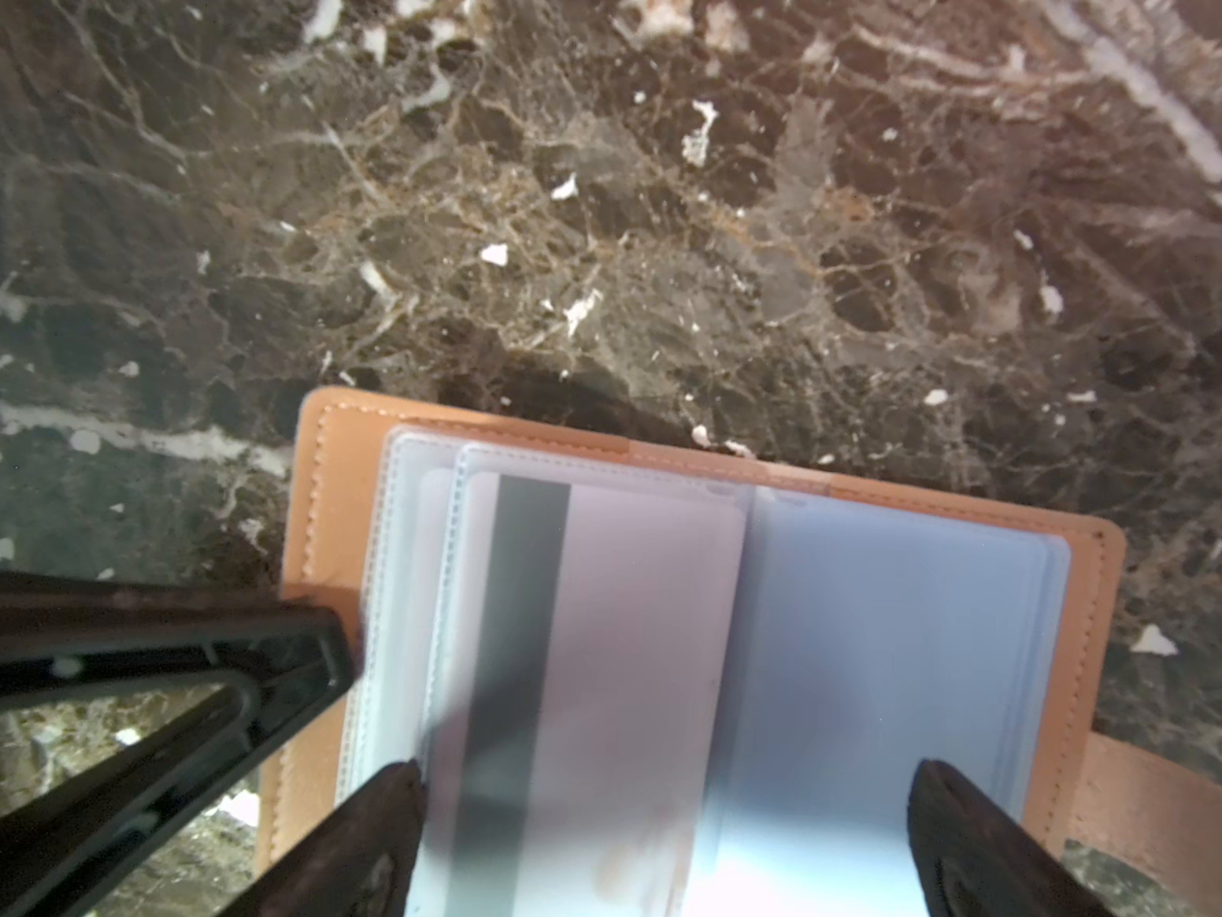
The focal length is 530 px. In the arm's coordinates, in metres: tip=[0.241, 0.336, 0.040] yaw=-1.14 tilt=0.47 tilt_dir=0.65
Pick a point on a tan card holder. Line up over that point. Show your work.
Tan card holder: at (1112, 797)
Spot straight below the gripper: (663, 757)
Gap right in the image ≈ 0.093 m
Gap up in the image ≈ -0.011 m
Image right, in the arm's axes = (cos(yaw), sin(yaw)) = (cos(-1.14), sin(-1.14)) = (0.418, -0.909)
Image up, in the arm's axes = (-sin(yaw), cos(yaw)) = (0.909, 0.418)
Move = gap right * image right + gap up * image up = 0.093 * (0.418, -0.909) + (-0.011) * (0.909, 0.418) = (0.029, -0.089) m
New position = tip + move = (0.241, 0.336) + (0.029, -0.089) = (0.270, 0.247) m
Distance to move = sqrt(0.029^2 + (-0.089)^2) = 0.094 m
Lined up already (within 0.02 m)? 0.094 >= 0.02, so no
